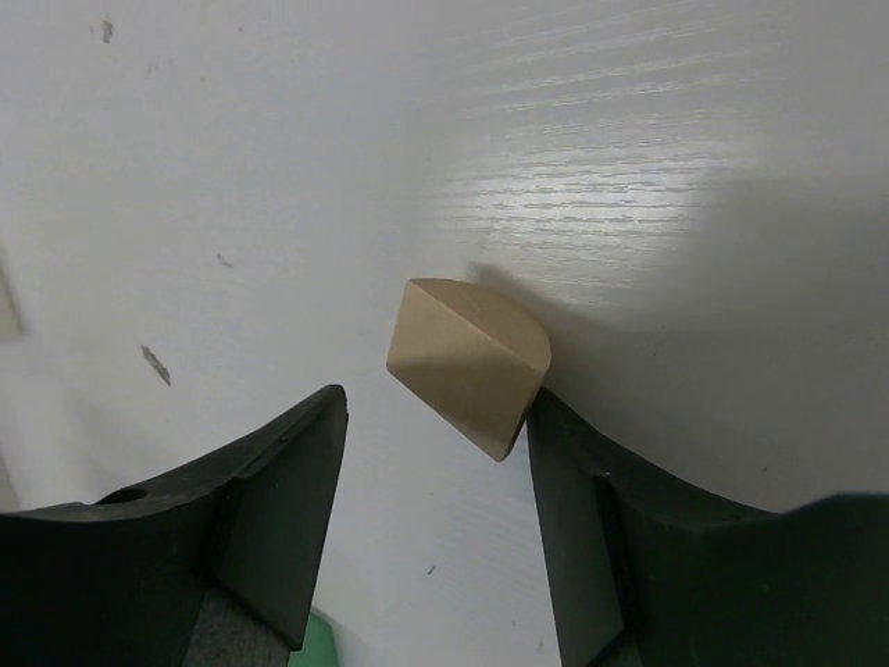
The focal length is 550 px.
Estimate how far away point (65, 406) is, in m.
0.446
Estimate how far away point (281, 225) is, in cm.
19.9
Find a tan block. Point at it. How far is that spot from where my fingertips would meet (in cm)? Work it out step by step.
Where the fingertips would meet: pixel (435, 399), depth ≈ 14.9 cm
Tan block: pixel (470, 350), depth ≈ 12.4 cm
Ahead = object depth − fingertip depth = 12.4 − 14.9 = -2.5 cm
Right of the fingertips ≈ 0.9 cm
Down from the fingertips ≈ -1.4 cm
Total distance = √(ahead² + right² + down²) = √((-2.5)² + 0.9² + (-1.4)²) = 3.0 cm
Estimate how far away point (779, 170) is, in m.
0.100
